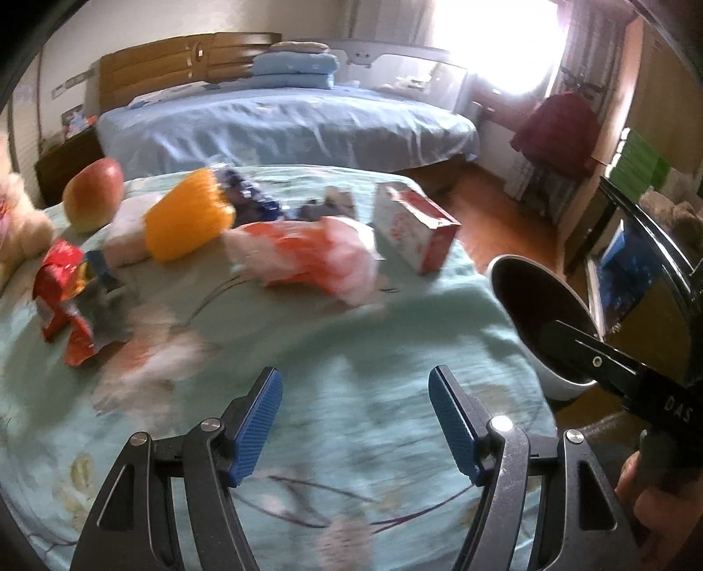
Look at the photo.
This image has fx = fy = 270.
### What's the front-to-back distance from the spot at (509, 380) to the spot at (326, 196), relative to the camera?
Around 4.5 centimeters, I think.

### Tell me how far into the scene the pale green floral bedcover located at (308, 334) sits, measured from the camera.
Its depth is about 16.5 centimeters.

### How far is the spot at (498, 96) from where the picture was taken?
The depth is 160.7 centimeters.

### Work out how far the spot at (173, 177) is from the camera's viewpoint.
Roughly 28.7 centimeters from the viewpoint.

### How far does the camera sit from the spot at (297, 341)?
Estimated at 16.1 centimeters.

